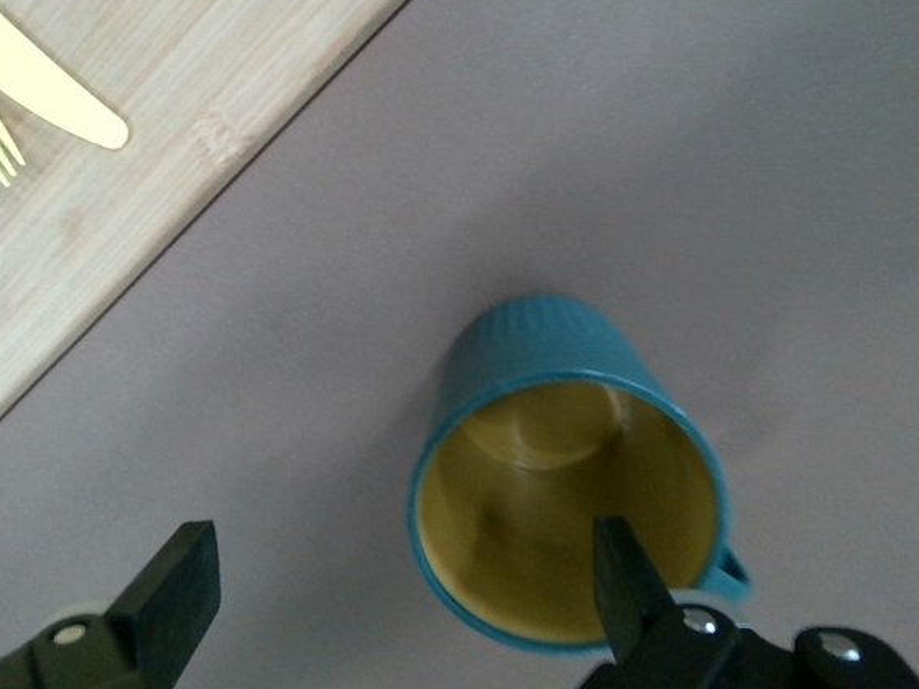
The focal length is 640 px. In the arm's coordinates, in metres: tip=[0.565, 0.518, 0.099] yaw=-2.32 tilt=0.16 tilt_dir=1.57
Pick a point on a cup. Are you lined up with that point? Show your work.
Cup: at (566, 466)
Where the gripper would land: (410, 513)
Error right in the image ≈ 0.047 m
Error up in the image ≈ -0.023 m (measured in the arm's xy plane; from this camera angle, the point appears above the landing spot)
Image right, in the arm's axes = (cos(yaw), sin(yaw)) = (cos(-2.32), sin(-2.32)) = (-0.681, -0.732)
Image up, in the arm's axes = (-sin(yaw), cos(yaw)) = (0.732, -0.681)
Move = error right × image right + error up × image up = 0.047 × (-0.681, -0.732) + (-0.023) × (0.732, -0.681) = (-0.049, -0.019) m
Target = tip + move = (0.565, 0.518) + (-0.049, -0.019) = (0.516, 0.499) m
Distance to move = √((-0.049)² + (-0.019)²) = 0.053 m
Lined up (within 0.02 m)? 0.053 ≥ 0.02, so no
